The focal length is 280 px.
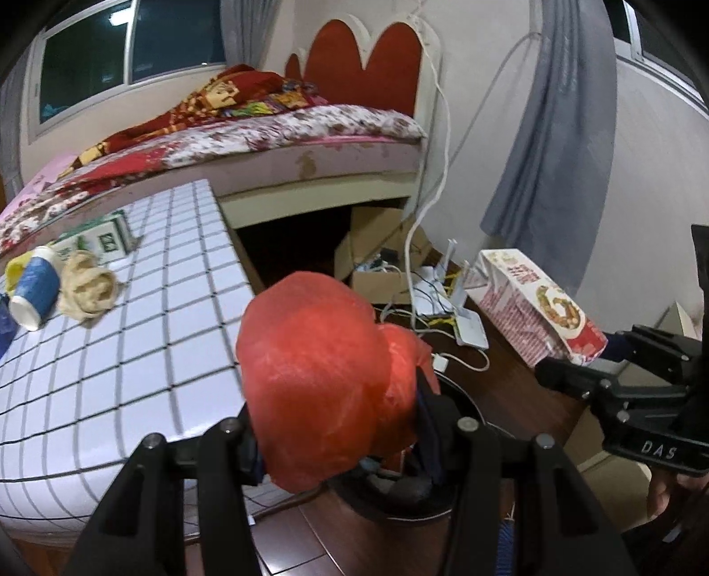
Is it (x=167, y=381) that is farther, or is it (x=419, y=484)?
(x=419, y=484)

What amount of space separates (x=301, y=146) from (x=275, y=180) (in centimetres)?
11.3

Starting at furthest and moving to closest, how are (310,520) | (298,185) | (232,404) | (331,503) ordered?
(298,185)
(331,503)
(310,520)
(232,404)

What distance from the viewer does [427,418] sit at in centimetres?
8.0

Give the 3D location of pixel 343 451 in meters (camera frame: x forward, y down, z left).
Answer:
(0.071, 0.048, 0.003)

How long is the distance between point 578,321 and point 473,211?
2.599ft

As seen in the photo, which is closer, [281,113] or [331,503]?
[331,503]

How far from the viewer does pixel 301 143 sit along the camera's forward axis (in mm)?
640

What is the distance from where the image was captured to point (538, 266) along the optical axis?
1.681 ft

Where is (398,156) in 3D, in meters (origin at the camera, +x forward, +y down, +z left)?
(0.826, -0.435, -0.145)

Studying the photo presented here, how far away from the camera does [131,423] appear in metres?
0.111

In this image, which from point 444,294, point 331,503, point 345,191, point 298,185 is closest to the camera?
point 331,503

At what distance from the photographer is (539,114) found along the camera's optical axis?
1.352 feet

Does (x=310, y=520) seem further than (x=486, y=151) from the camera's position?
No

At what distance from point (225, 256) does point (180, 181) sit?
0.423 meters

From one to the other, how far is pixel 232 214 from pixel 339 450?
0.691m

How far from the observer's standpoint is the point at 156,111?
121.0 cm

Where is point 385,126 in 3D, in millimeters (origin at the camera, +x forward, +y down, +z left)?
(738, -499, -98)

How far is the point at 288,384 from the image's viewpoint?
7.5 cm

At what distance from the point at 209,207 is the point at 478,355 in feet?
2.510

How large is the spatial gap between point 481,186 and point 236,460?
921mm

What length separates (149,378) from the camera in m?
0.138

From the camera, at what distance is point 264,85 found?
104.5 centimetres
